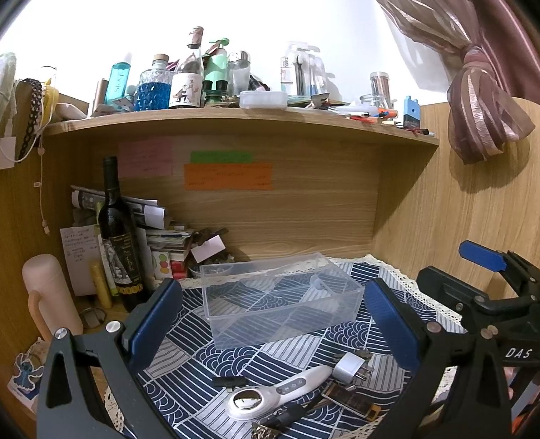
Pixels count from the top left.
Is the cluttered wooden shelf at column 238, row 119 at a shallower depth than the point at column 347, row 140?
yes
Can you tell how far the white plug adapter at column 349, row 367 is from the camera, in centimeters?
about 21.5 cm
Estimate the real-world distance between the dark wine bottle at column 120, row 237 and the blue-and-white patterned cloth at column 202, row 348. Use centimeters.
about 21.9 cm
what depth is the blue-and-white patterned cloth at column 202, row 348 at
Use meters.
about 0.280 m
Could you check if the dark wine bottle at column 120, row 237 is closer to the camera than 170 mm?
no
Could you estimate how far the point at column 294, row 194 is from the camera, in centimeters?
about 53.6 cm
